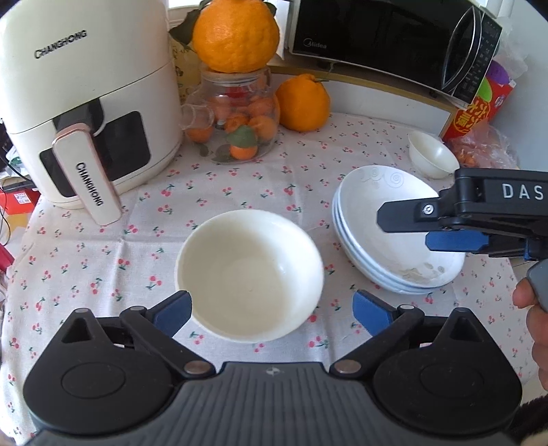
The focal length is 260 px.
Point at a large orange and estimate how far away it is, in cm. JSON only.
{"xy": [235, 34], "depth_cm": 19.0}
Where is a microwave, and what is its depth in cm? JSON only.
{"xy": [440, 45], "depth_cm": 32.0}
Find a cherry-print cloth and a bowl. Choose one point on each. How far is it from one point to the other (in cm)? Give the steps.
Cherry-print cloth: at (73, 262), depth ≈ 22.7 cm
Bowl: at (250, 270), depth ≈ 23.3 cm
Gap in the image plane ≈ 21.0 cm
Depth gap = 23.3 - 22.7 = 0.6 cm
Straight-line distance = √(gap in the image plane² + depth gap²) = √(21.0² + 0.6²) = 21.0 cm
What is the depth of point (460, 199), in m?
0.07
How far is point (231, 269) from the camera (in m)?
0.23
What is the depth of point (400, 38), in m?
0.32
